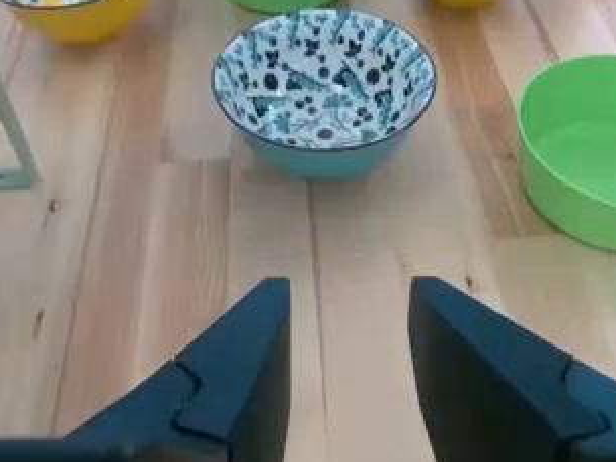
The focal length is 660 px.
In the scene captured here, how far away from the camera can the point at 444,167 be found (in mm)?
383

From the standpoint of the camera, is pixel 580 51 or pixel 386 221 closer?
pixel 386 221

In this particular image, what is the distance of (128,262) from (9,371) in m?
0.08

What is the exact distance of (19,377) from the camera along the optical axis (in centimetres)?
30.7

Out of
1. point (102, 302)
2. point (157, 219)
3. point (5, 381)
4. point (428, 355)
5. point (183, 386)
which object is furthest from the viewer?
point (157, 219)

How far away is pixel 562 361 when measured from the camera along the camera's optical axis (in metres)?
0.07

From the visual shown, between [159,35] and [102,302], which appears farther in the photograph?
[159,35]

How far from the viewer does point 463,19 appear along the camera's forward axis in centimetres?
47.4

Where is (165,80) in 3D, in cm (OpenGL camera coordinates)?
(-9.7, 10.3, -44.0)

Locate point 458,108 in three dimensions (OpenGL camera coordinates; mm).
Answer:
(95, 78, -414)

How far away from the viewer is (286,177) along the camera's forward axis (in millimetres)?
382

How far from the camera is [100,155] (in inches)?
15.62

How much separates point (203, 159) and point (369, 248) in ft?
0.39

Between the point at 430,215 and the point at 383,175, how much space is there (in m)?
0.04

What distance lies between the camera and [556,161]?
1.255 ft

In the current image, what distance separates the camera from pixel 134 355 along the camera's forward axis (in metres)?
0.31

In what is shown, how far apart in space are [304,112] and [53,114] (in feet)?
0.55

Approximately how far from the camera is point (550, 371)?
0.239ft

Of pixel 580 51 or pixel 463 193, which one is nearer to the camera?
pixel 463 193

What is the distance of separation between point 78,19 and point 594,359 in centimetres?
36.7

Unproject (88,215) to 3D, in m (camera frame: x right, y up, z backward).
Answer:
(-0.124, 0.009, -0.368)

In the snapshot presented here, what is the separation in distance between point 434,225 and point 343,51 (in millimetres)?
124

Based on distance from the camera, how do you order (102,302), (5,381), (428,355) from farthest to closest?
(102,302) > (5,381) > (428,355)
